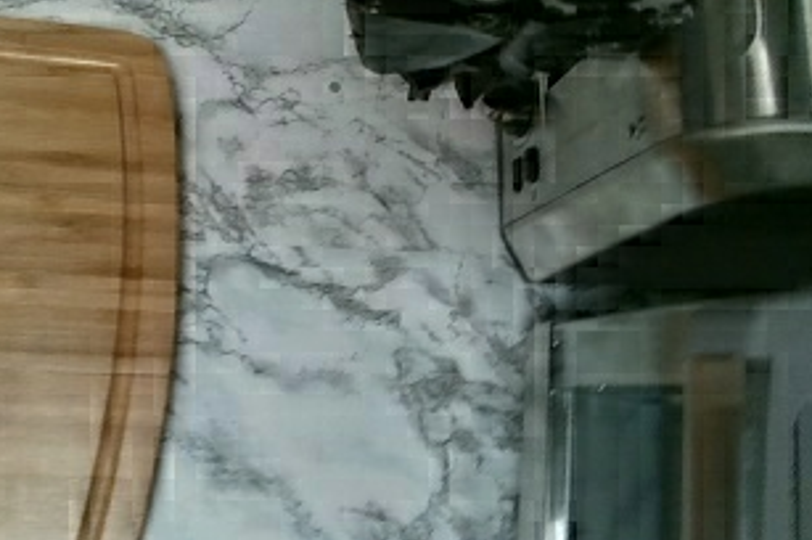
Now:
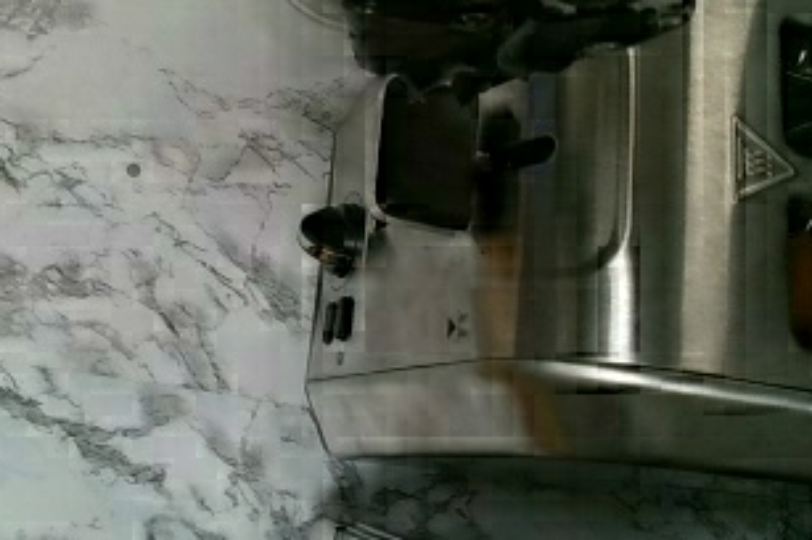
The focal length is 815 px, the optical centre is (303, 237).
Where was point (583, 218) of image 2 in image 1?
[724, 21]
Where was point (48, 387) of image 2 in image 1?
[303, 260]
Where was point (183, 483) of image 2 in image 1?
[415, 321]
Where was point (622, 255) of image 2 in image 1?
[759, 38]
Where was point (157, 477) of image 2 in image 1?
[395, 319]
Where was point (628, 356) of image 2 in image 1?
[773, 111]
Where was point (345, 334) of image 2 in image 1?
[534, 177]
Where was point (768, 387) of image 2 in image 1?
out of view
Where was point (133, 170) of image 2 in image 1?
[334, 87]
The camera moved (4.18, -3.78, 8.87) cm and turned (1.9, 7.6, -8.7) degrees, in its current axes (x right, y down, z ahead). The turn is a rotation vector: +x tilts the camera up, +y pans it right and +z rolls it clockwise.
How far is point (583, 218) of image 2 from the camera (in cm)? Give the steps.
Same point in image 1: (724, 21)
Lens distortion: small
Corrected for the turn = (724, 21) rotated by (-1.9, -7.6, 8.7) degrees = (617, 115)
Disparity in y = 115 − 218 = -103 px
Pixels from centre = 115 − 237 = -122 px
Depth = (focal length × move down − pixels from centre × move ahead) / disparity = (815 × (-3.78) − (-122) × 8.87) / (-103) = (-3080.7 − (-1082.14)) / (-103) = -1998.56 / (-103) = 19.4 cm
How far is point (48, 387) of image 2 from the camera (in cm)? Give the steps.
Same point in image 1: (303, 260)
Lens distortion: small
Corrected for the turn = (303, 260) rotated by (-1.9, -7.6, 8.7) degrees = (189, 279)
Disparity in x = 189 − 48 = 141 px
Pixels from centre = 189 − 303 = -114 px
Depth = (focal length × move right − pixels from centre × move ahead) / disparity = (815 × 4.18 − (-114) × 8.87) / 141 = (3406.7 − (-1011.18)) / 141 = 4417.88 / 141 = 31.3 cm
